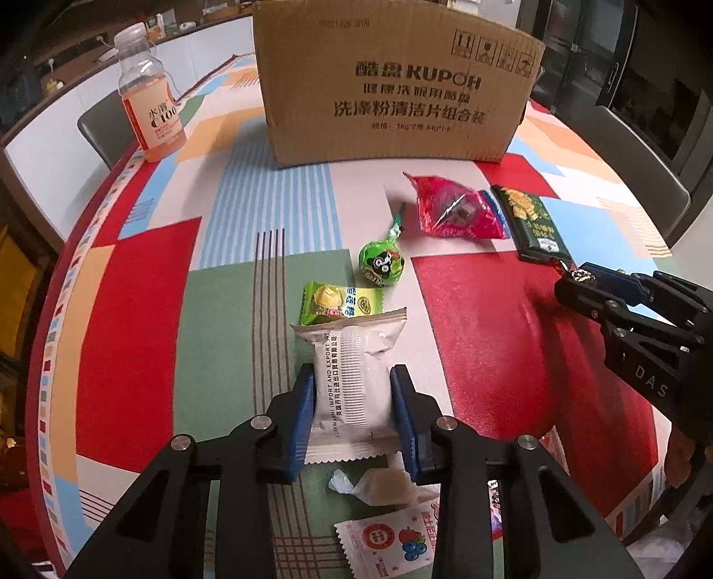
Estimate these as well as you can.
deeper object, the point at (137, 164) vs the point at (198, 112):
point at (198, 112)
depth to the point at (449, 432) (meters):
0.070
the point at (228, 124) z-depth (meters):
0.275
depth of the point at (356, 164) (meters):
0.216
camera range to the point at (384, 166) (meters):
0.216
